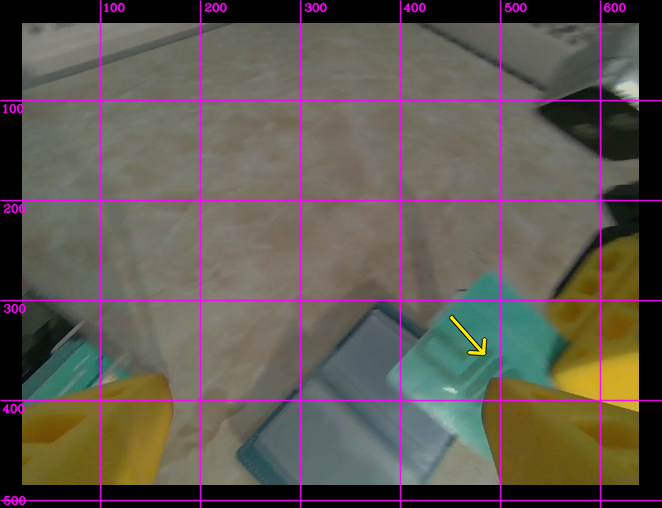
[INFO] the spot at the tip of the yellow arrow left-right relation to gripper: Right
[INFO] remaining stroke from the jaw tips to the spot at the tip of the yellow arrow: 39mm
